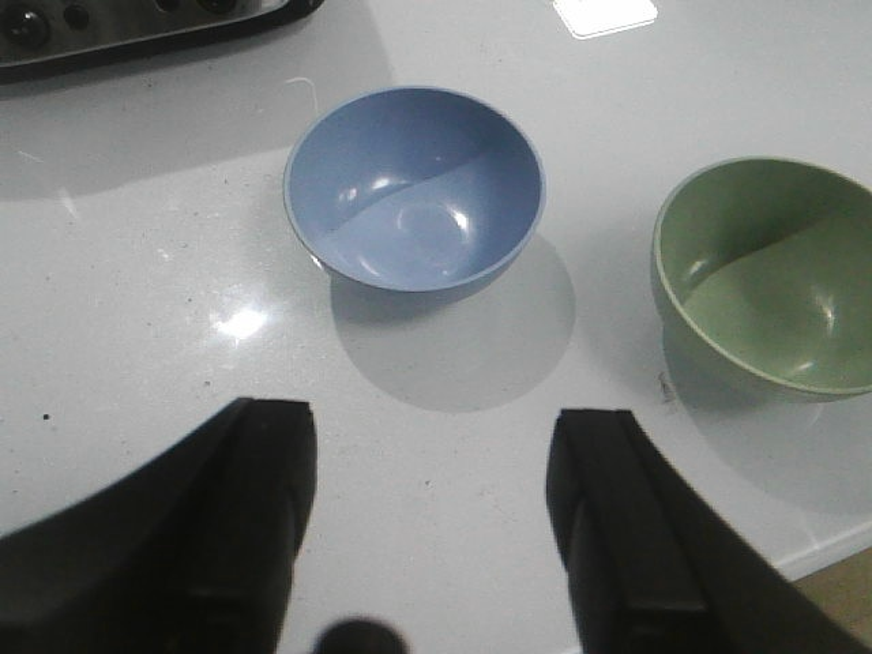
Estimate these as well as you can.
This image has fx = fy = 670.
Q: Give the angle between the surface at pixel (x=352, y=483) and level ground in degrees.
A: 0
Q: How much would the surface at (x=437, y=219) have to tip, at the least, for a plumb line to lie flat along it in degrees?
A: 82
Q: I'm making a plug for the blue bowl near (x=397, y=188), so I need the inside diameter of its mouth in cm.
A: 13.0
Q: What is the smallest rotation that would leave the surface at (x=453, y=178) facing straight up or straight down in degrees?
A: 46
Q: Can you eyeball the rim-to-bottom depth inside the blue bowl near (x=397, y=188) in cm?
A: 5.5
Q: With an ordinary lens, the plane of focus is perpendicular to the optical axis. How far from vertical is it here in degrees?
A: 62
